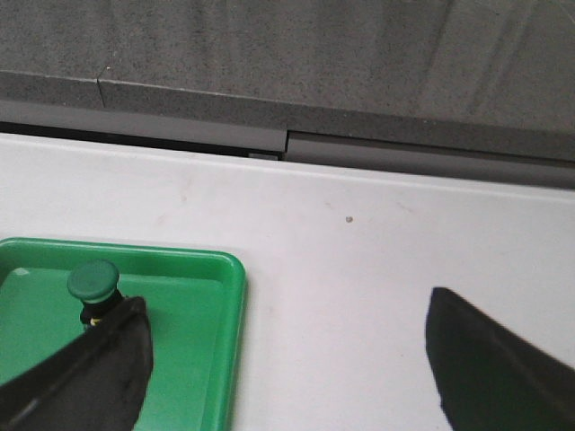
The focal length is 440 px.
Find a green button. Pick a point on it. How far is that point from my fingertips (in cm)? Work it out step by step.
Where the fingertips would meet: pixel (293, 325), depth ≈ 11.7 cm
Green button: pixel (92, 282), depth ≈ 35.0 cm
Forward = object depth − fingertip depth = 35.0 − 11.7 = 23.3 cm
Right of the fingertips ≈ -15.7 cm
Down from the fingertips ≈ 2.9 cm
Straight-line distance = √(forward² + right² + down²) = √(23.3² + (-15.7)² + 2.9²) = 28.2 cm
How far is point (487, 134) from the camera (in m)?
0.538
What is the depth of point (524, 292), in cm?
47.8
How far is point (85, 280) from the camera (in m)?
0.350
